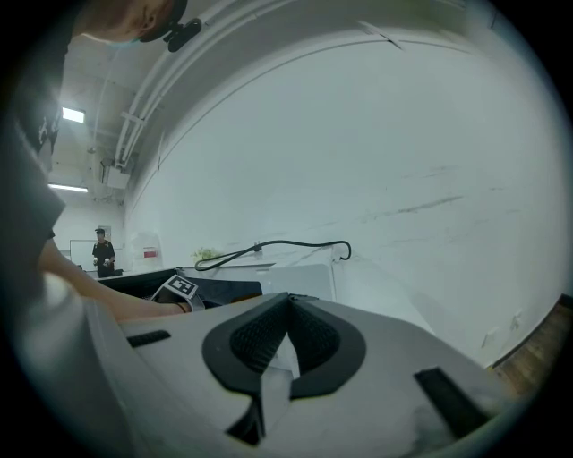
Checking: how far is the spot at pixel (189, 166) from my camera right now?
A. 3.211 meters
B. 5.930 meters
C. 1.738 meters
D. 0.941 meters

D

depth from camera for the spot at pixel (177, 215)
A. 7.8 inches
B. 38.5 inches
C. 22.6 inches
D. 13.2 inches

B

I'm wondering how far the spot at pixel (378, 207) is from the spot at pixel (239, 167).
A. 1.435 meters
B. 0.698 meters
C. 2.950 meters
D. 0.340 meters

B

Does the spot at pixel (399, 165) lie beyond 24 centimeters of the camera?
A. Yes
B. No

A

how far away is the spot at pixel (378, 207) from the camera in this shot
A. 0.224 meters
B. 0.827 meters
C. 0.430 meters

C

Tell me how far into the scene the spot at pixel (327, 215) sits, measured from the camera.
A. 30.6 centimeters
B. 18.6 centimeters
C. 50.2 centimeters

C

